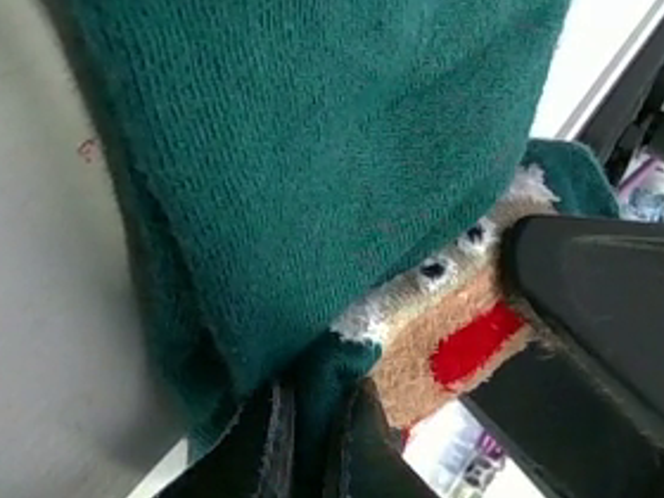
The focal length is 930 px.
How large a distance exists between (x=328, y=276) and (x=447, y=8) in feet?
0.134

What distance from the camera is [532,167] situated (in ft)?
0.511

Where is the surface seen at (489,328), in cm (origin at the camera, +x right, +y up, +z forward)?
(2.6, -1.3, 15.1)

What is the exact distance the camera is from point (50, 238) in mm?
85

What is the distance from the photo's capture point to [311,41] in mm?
106

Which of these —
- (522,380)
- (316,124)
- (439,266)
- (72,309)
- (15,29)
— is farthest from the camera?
(522,380)

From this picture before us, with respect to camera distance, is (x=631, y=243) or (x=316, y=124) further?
(x=631, y=243)

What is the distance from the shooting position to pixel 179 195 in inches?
3.88

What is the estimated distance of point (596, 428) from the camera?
0.183m

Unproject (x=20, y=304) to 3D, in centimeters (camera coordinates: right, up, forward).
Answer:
(-2.9, -0.5, 8.6)

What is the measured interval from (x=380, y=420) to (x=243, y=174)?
0.120ft

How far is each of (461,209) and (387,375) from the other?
1.11 inches

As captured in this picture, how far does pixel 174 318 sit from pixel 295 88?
0.032m

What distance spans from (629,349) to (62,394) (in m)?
0.082

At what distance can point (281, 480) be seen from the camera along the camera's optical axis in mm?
100

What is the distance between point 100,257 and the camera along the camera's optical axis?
9.5 centimetres

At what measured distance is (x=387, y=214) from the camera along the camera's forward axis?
137 mm

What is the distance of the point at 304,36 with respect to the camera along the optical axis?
0.105 m

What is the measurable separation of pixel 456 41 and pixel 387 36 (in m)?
0.019

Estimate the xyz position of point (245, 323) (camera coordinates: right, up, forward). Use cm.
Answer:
(-1.1, -1.0, 12.1)

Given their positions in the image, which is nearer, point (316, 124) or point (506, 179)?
point (316, 124)

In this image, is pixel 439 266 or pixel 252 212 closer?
pixel 252 212

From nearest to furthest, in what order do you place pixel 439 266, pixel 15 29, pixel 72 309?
pixel 15 29 → pixel 72 309 → pixel 439 266
